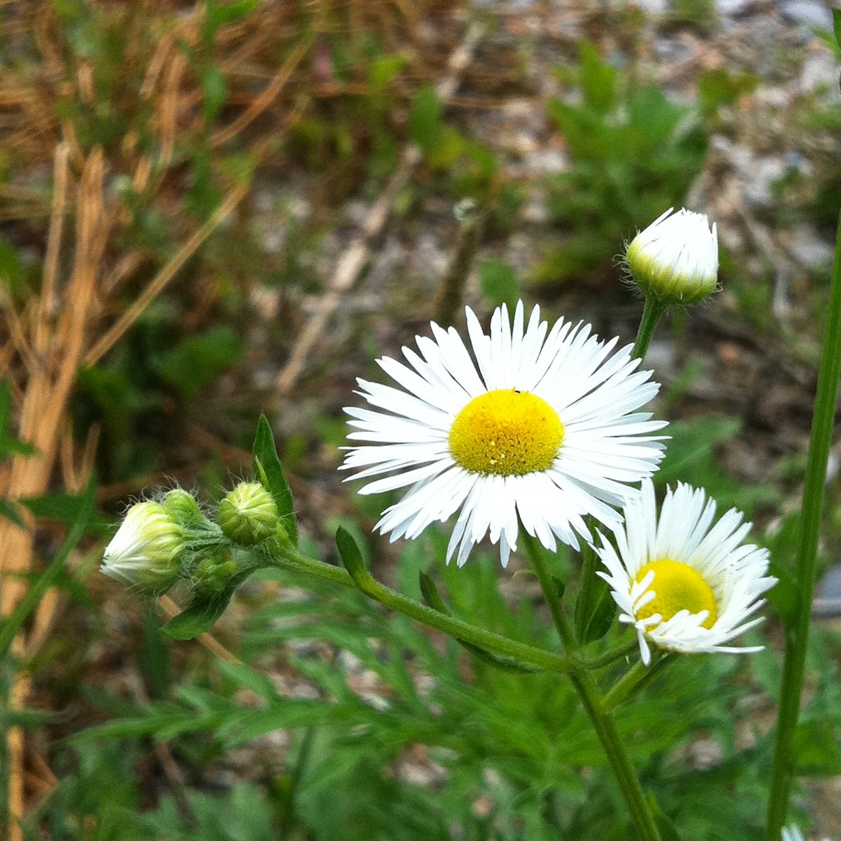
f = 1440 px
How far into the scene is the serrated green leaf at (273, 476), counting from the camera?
0.080 metres

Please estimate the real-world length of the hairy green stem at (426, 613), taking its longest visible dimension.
0.017 metres

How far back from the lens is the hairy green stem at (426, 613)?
0.078 metres

